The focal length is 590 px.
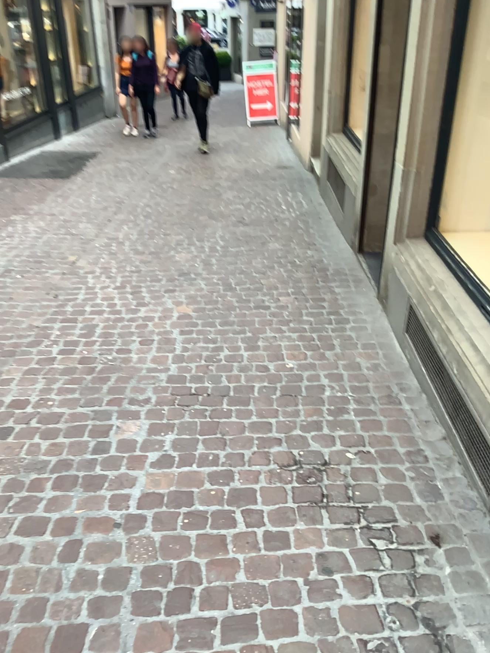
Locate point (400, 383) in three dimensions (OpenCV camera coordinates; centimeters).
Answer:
(71, 26, 273)

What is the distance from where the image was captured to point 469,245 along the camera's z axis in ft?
9.62

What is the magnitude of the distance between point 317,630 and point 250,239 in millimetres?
3643

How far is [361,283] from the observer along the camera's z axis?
3901 millimetres

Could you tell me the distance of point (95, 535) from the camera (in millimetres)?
1919

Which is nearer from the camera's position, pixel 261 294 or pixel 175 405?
pixel 175 405

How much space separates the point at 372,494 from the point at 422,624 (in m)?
0.51

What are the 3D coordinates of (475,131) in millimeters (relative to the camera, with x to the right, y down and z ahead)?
(1128, -957, 2898)

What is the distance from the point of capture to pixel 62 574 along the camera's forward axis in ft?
5.84

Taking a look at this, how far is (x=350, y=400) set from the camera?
2628 mm

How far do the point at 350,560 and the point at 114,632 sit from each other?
0.71 meters

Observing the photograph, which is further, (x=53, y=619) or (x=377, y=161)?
(x=377, y=161)

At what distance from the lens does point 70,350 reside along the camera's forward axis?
10.4 feet

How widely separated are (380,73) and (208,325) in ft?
6.45

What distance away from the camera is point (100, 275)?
4210 mm

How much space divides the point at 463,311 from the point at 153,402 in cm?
138

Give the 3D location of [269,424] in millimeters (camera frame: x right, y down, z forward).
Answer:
(105, 414, 2479)

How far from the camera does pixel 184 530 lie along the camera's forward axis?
1935 mm

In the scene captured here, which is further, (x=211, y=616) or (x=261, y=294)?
(x=261, y=294)

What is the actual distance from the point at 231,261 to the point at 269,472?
244 centimetres

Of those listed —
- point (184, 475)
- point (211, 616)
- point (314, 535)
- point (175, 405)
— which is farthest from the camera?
point (175, 405)

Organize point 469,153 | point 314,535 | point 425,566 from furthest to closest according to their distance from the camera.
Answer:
1. point 469,153
2. point 314,535
3. point 425,566

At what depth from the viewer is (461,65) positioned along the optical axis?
282cm
